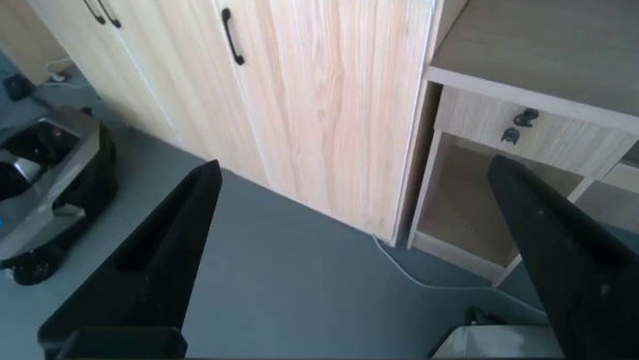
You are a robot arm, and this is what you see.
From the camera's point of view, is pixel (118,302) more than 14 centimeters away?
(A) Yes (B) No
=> (B) No
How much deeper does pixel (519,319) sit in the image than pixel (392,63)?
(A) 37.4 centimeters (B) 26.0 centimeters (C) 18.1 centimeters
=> (A) 37.4 centimeters
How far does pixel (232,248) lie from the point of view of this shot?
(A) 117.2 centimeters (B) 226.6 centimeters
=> (A) 117.2 centimeters
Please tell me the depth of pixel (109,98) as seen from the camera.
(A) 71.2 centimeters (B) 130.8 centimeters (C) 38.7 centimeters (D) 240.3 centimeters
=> (B) 130.8 centimeters
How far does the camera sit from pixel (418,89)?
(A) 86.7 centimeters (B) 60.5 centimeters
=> (B) 60.5 centimeters
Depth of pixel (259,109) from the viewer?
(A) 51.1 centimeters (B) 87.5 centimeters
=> (B) 87.5 centimeters
